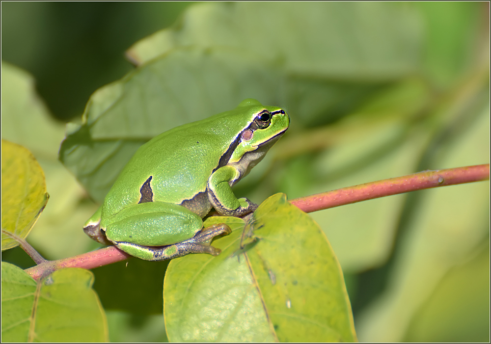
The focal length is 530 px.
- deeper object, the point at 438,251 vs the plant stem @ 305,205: the point at 438,251
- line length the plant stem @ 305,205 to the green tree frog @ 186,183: 2.5 centimeters
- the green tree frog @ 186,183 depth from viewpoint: 9.6 centimeters
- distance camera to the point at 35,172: 8.1 centimeters
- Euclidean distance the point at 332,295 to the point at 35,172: 4.8 centimeters
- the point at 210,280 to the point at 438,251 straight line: 6.9 centimeters
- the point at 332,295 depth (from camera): 7.0 centimeters
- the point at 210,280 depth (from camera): 7.4 centimeters
